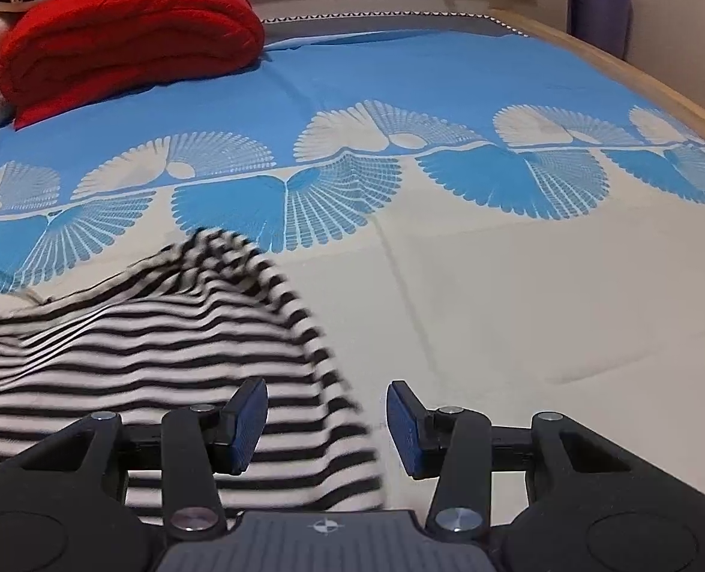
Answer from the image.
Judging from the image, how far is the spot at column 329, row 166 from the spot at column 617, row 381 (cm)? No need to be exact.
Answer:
about 39cm
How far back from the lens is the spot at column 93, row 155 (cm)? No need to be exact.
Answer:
about 59cm
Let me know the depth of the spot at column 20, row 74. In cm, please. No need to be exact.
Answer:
about 66cm
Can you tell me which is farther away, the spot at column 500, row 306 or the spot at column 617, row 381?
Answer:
the spot at column 500, row 306
